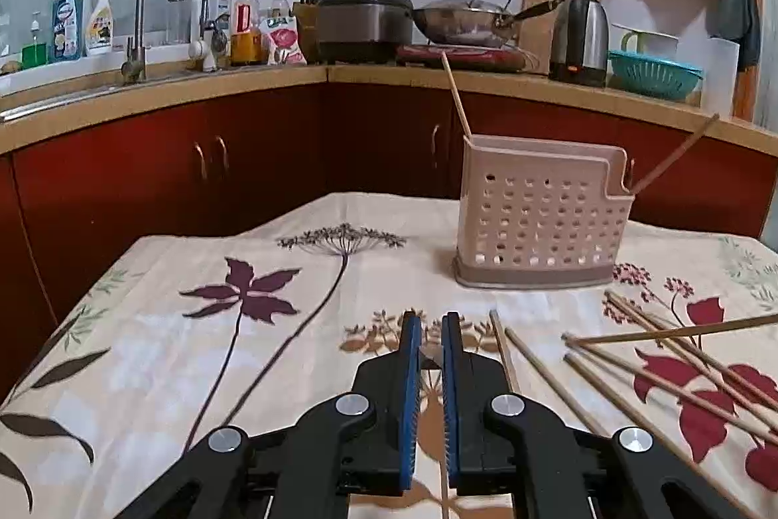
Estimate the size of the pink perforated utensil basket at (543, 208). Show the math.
True span ~ 15.8 cm
Edges: (539, 288), (551, 141)
Span in pixels = sqrt((551 - 539)**2 + (288 - 141)**2) = 147 px
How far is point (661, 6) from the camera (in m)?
1.028
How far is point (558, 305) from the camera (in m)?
0.394
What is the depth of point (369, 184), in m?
1.048
